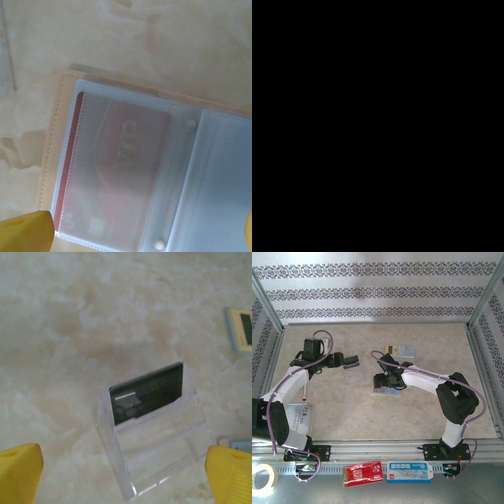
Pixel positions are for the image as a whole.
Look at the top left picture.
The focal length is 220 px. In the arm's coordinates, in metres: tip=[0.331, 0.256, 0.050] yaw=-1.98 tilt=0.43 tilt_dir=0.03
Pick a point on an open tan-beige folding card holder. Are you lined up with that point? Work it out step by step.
Open tan-beige folding card holder: at (57, 141)
Where the gripper would land: (160, 198)
Gap right in the image ≈ -0.066 m
Gap up in the image ≈ 0.030 m
Image right, in the arm's axes = (cos(yaw), sin(yaw)) = (cos(-1.98), sin(-1.98)) = (-0.398, -0.917)
Image up, in the arm's axes = (-sin(yaw), cos(yaw)) = (0.917, -0.398)
Move = gap right × image right + gap up × image up = -0.066 × (-0.398, -0.917) + 0.030 × (0.917, -0.398) = (0.054, 0.049) m
Target = tip + move = (0.331, 0.256) + (0.054, 0.049) = (0.385, 0.305) m
Length of the move = √(0.054² + 0.049²) = 0.073 m
Lined up (within 0.02 m)? 0.073 ≥ 0.02, so no
